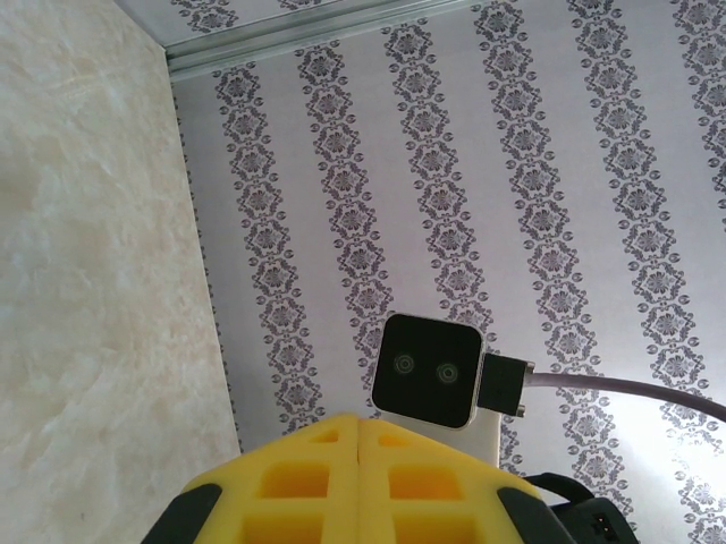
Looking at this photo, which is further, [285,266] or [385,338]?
[285,266]

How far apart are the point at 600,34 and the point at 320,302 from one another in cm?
56.1

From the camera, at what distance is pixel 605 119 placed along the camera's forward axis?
63.1cm

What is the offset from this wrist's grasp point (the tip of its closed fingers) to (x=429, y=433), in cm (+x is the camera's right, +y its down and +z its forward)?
(2.9, 3.0, 8.8)

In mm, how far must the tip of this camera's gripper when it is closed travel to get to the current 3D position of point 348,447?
19

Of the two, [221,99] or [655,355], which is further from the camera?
[221,99]

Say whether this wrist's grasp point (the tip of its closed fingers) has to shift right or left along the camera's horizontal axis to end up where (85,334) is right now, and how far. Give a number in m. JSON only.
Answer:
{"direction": "left", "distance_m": 0.213}

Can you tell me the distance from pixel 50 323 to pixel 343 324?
1.317 feet

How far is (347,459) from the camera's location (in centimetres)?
7.2

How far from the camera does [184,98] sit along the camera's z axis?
2.272 feet

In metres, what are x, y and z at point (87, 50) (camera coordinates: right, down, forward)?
(-0.261, -0.220, 0.430)

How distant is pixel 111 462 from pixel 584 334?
1.937 feet

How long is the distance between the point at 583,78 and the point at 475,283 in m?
0.334

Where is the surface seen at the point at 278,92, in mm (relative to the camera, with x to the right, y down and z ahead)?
(-118, -281, 680)

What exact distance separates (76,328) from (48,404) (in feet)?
0.205

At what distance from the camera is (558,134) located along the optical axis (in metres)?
0.637

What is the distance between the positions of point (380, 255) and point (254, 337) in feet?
0.739

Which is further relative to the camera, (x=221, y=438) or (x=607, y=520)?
(x=221, y=438)

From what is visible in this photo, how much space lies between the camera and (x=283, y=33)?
66.3cm

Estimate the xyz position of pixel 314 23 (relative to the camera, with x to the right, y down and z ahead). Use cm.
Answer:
(-6.0, -37.5, 65.7)

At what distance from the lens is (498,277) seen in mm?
641

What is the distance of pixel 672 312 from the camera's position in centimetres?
61.6

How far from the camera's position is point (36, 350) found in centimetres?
29.8

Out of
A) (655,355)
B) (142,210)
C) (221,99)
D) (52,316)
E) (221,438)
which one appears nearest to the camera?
(52,316)

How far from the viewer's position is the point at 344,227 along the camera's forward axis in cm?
66.5

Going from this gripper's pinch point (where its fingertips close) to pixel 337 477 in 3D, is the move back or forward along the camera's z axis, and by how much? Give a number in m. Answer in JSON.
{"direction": "back", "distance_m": 0.027}

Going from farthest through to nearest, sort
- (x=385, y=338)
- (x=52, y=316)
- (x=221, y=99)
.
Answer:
(x=221, y=99) > (x=52, y=316) > (x=385, y=338)
